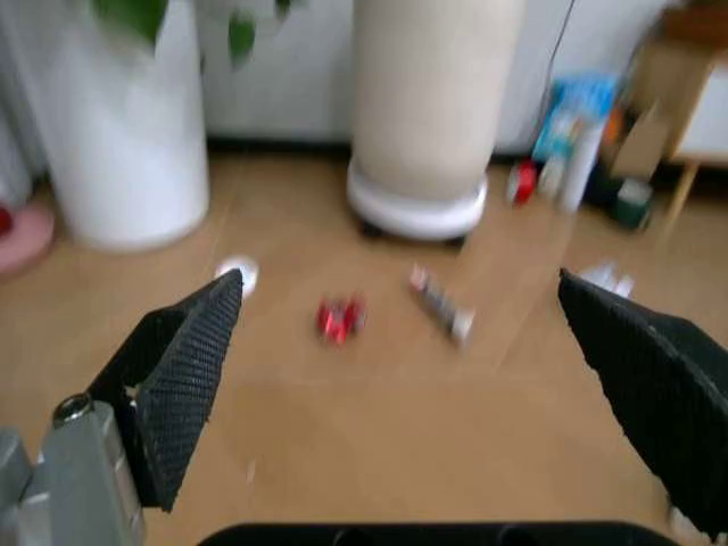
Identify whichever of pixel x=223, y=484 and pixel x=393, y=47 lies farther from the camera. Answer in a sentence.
Pixel x=393, y=47 is the farther one.
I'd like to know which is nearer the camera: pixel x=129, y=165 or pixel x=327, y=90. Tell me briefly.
Pixel x=129, y=165, by the look of it.
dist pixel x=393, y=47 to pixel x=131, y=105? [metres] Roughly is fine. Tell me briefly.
Somewhere around 0.56 m.
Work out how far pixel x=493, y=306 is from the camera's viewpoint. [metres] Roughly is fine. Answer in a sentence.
Pixel x=493, y=306 sits about 0.84 m away.
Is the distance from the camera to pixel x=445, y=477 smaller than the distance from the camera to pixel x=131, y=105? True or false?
true
